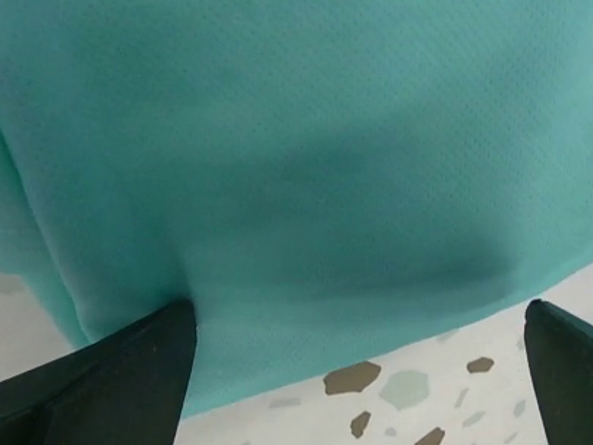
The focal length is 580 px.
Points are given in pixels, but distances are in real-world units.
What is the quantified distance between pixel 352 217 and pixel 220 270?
0.118ft

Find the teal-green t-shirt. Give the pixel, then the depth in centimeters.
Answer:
(352, 107), 13.4 centimeters

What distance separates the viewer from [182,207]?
13.6 cm

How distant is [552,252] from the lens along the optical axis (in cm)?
18.1

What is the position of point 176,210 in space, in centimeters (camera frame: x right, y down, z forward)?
(-2.7, -0.3, 13.6)

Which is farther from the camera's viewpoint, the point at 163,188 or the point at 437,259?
the point at 437,259

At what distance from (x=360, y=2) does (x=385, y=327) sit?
0.096 metres

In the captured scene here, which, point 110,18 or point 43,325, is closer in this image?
point 110,18

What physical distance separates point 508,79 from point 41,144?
0.108 m

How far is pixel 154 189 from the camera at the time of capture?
0.132 meters

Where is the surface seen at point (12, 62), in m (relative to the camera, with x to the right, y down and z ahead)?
(-0.051, -0.029, 0.112)

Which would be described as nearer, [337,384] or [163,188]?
[163,188]

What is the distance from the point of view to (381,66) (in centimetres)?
13.1

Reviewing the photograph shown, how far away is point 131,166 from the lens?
12.8 cm

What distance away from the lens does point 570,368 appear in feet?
0.363

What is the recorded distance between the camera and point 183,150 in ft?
0.423

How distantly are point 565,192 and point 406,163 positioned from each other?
58 millimetres

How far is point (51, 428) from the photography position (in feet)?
0.278
